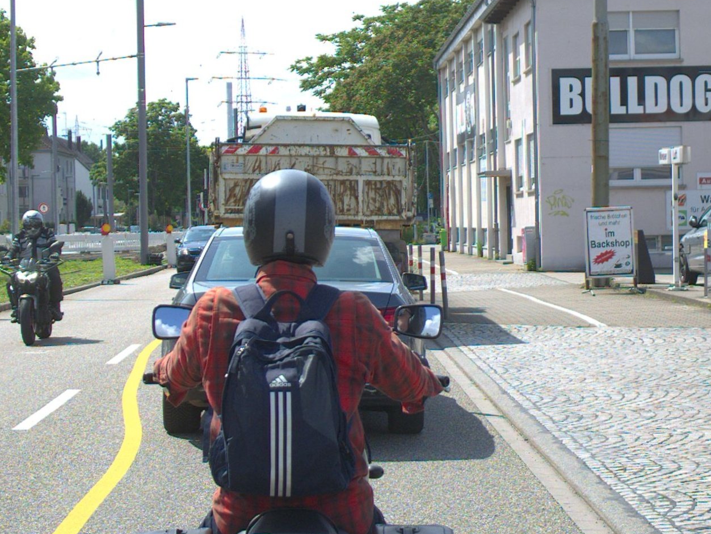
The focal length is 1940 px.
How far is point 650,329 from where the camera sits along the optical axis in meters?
24.1

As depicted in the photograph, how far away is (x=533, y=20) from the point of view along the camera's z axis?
5460 cm

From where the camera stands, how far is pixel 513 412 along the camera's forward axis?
1557 cm

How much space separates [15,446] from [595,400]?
509 cm

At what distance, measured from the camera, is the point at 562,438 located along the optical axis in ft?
44.4

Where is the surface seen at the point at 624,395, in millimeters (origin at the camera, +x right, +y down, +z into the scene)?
(2243, 1062, 16221)

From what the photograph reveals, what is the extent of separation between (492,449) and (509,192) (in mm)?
50735

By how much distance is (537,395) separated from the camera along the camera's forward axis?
54.4 ft

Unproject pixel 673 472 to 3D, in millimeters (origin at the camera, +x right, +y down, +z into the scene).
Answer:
(1899, 1216, 11604)

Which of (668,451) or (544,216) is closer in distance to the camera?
(668,451)

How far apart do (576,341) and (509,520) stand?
13.0 m

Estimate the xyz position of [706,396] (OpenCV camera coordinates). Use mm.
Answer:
(2870, 1049, 15901)

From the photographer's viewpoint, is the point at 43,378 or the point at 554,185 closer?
the point at 43,378

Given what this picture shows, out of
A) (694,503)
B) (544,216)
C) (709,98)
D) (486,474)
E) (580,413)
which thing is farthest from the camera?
(544,216)

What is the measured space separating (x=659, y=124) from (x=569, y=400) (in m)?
34.3

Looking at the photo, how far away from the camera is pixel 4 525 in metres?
9.86

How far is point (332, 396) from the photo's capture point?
4.58 m

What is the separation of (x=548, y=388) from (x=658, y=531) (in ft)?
24.8

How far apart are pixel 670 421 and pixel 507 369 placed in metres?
5.16

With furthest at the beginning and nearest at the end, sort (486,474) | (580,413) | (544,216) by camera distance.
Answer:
1. (544,216)
2. (580,413)
3. (486,474)

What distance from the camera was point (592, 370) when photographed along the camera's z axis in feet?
61.9

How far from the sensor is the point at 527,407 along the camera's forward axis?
51.4 feet

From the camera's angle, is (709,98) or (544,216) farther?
(544,216)
